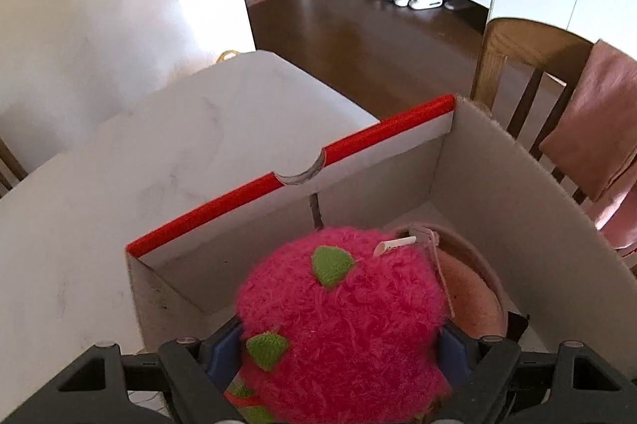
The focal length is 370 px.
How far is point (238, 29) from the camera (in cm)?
109.3
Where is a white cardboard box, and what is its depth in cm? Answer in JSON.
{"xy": [440, 161], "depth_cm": 25.5}
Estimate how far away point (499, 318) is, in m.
0.191
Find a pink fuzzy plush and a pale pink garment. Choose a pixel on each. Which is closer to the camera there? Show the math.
Pink fuzzy plush: at (358, 361), depth ≈ 11.6 cm
Pale pink garment: at (617, 106), depth ≈ 38.1 cm
Depths: 11.6 < 38.1
Closer: pink fuzzy plush
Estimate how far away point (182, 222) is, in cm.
17.5
